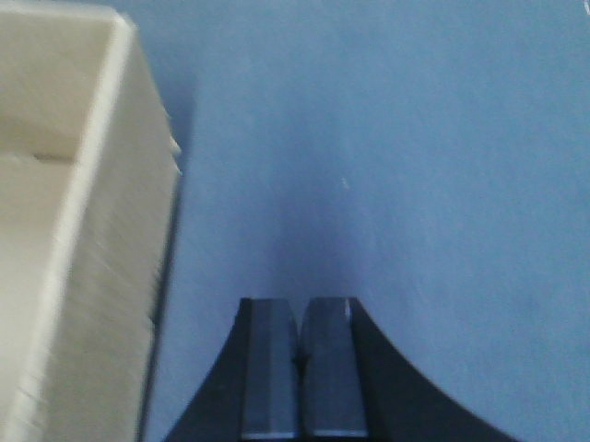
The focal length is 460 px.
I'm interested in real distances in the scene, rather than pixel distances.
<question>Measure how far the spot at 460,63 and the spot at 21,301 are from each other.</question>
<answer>approx 0.486 metres</answer>
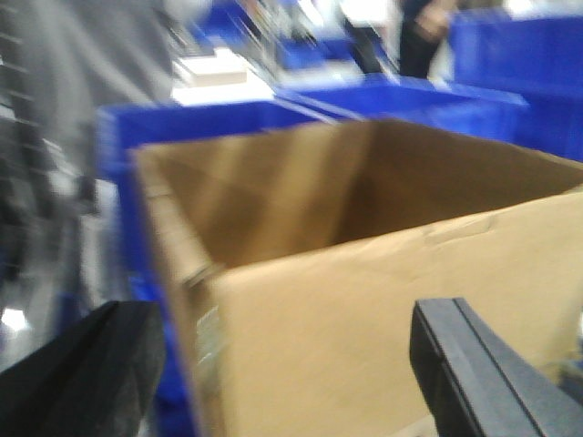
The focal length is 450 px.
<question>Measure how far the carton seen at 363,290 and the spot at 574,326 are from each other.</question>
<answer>approx 0.220 metres</answer>
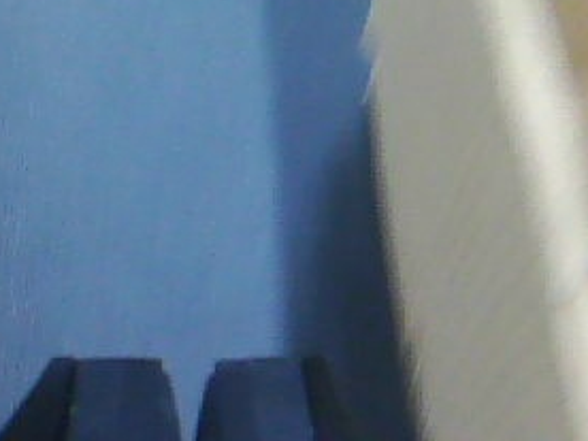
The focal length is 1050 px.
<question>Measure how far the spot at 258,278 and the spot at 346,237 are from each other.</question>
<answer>approx 0.040 metres</answer>
